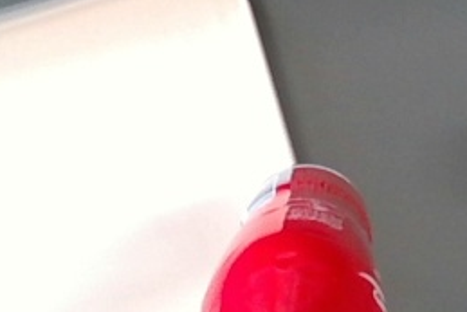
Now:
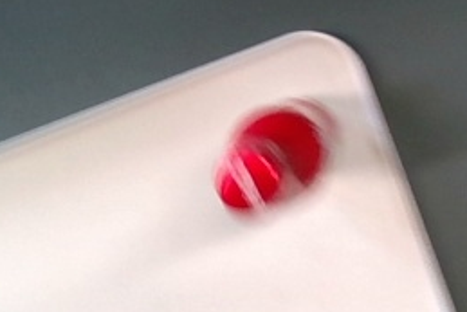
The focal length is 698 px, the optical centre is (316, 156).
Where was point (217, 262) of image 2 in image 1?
[98, 187]
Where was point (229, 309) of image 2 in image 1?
[108, 234]
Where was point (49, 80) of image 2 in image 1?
out of view
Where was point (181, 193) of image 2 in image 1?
[64, 116]
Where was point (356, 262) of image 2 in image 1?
[235, 198]
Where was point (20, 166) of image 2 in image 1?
out of view
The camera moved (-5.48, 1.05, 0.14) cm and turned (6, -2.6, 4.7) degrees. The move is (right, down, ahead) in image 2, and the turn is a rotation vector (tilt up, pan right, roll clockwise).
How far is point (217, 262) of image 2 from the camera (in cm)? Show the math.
In image 1: (98, 187)
Lens distortion: small
Without the rotation = (98, 187) rotated by (-6, 2.6, -4.7) degrees = (136, 276)
Shift in x = 136 - 217 = -81 px
Pixels from centre = 136 - 316 = -180 px
Depth = (focal length × move right - pixels from centre × move ahead) / shift = (698 × (-5.48) - (-180) × 0.14) / (-81) = (-3825.04 - (-25.2)) / (-81) = -3799.84 / (-81) = 46.9 cm
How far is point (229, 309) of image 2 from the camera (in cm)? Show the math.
In image 1: (108, 234)
Lens distortion: small
Without the rotation = (108, 234) rotated by (-6, 2.6, -4.7) degrees = (149, 323)
Shift in x = 149 - 229 = -80 px
Pixels from centre = 149 - 316 = -167 px
Depth = (focal length × move right - pixels from centre × move ahead) / shift = (698 × (-5.48) - (-167) × 0.14) / (-80) = (-3825.04 - (-23.38)) / (-80) = -3801.66 / (-80) = 47.5 cm
